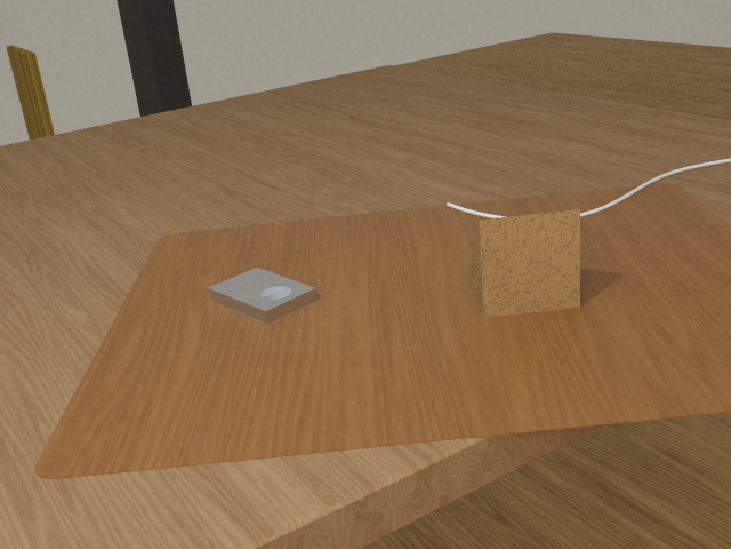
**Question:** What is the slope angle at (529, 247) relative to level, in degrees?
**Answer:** 90

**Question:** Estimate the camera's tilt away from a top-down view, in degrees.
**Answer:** 67

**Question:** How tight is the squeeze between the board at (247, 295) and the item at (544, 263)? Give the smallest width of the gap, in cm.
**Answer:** 10.0

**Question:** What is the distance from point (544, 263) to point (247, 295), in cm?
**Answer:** 18.8

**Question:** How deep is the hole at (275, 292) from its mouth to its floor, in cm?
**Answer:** 0.5

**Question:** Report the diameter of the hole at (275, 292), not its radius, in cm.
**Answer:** 2.0

